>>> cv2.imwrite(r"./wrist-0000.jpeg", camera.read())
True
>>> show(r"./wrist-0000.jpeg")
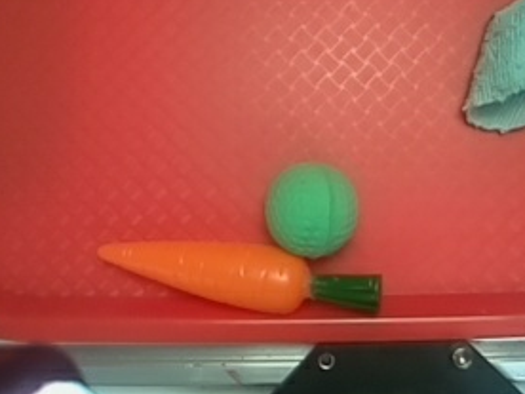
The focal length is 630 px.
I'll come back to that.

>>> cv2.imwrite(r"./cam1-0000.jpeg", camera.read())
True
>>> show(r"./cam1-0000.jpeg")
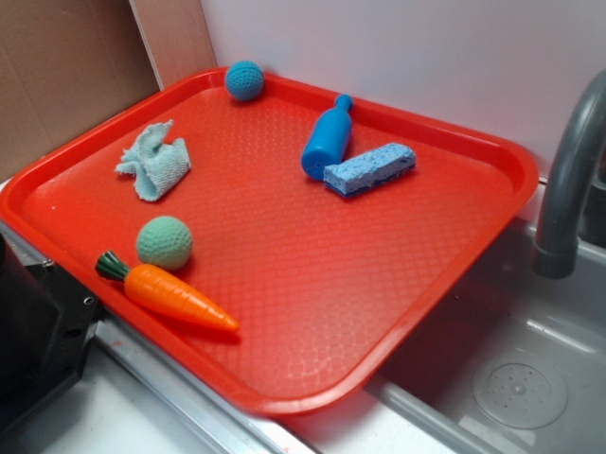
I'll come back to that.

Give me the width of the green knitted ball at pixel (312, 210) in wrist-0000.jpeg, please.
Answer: 4.0 centimeters
